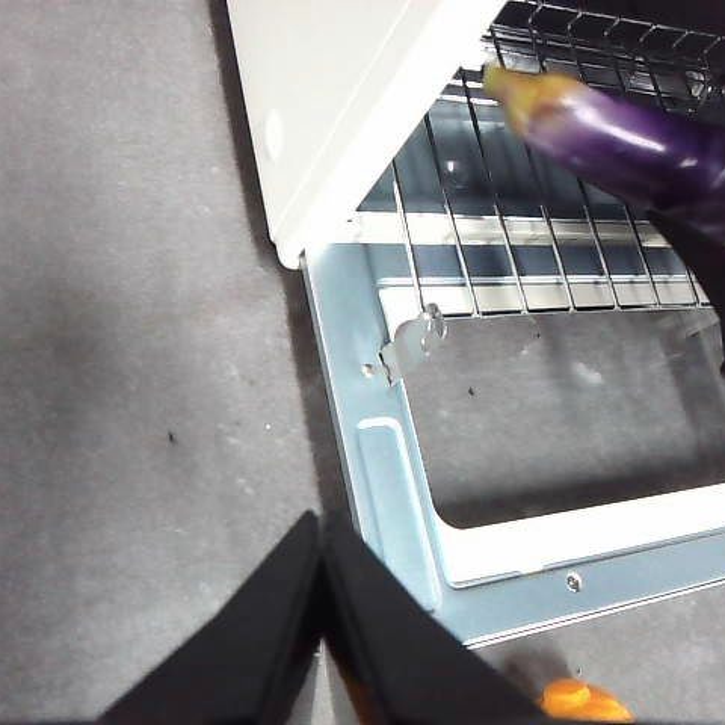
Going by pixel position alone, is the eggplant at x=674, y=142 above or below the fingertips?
In the photo, the eggplant at x=674, y=142 is above the fingertips.
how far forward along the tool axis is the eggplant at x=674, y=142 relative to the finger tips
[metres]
The approach depth from the fingertips to the eggplant at x=674, y=142 is about 0.169 metres.
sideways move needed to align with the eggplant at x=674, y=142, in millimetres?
The lateral move that lines the hand up with the eggplant at x=674, y=142 is 132 millimetres right.
